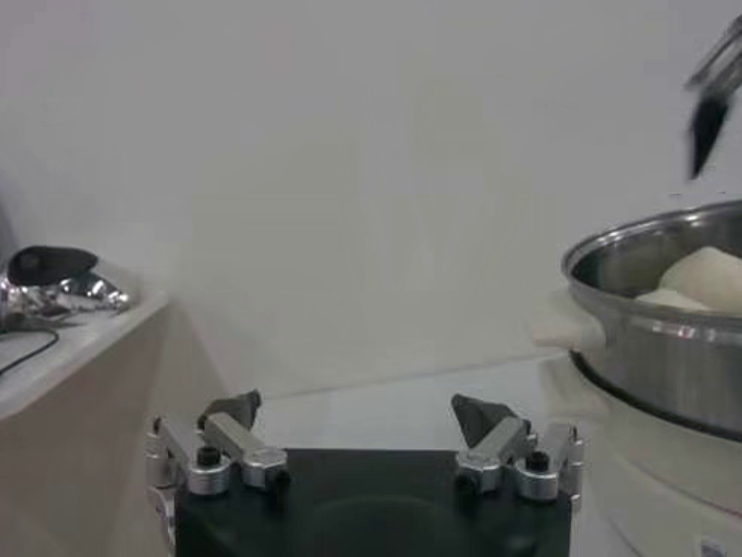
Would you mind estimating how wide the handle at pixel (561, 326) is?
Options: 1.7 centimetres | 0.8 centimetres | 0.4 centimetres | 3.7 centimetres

3.7 centimetres

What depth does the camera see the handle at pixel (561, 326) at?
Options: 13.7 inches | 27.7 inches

13.7 inches

